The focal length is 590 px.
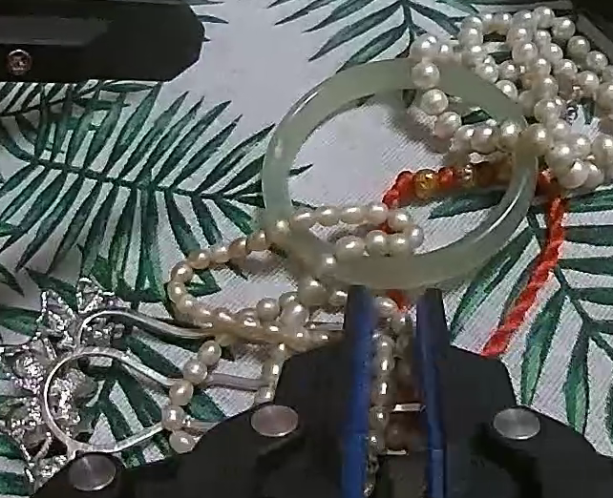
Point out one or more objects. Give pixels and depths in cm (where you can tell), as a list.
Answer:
- silver brooch [64,370]: 13.7 cm
- pale green bangle [398,178]
- thinner pearl strand [264,294]

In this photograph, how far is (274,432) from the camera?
3.23 inches

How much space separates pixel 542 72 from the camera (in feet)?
0.496

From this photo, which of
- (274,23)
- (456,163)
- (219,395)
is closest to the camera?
(219,395)

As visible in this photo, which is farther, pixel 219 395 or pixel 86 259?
pixel 86 259

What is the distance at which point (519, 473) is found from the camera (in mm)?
73

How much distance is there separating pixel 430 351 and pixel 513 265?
5.0cm

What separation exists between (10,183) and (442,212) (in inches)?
5.39

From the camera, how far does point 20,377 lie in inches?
5.57

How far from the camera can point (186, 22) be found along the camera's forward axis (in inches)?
4.45

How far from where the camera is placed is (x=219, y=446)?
0.260 feet

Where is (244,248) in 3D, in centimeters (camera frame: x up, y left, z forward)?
(0.0, 1.5, 14.4)

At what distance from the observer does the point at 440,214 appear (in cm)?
14.8

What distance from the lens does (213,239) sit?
15.5 centimetres

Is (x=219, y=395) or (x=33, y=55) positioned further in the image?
(x=219, y=395)

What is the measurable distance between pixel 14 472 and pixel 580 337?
0.142m

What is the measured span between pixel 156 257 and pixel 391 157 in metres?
0.070

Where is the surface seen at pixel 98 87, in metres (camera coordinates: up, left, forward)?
(0.054, 0.074, 0.193)
